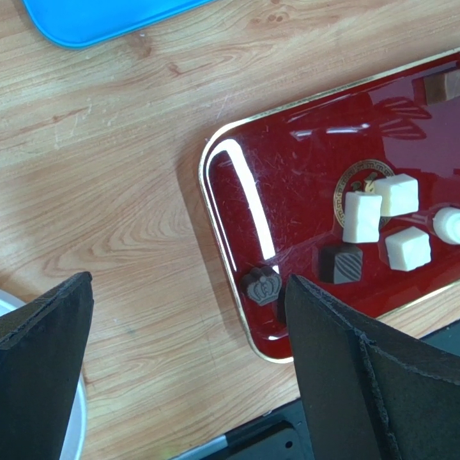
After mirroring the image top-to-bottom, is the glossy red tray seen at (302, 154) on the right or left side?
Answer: Right
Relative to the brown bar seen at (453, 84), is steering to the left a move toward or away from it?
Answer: Away from
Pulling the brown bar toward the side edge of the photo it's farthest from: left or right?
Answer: Left
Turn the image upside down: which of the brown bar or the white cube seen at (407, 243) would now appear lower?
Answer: The brown bar
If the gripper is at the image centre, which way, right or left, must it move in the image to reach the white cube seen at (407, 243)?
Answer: Right
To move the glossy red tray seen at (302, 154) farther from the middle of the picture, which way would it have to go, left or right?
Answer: Right
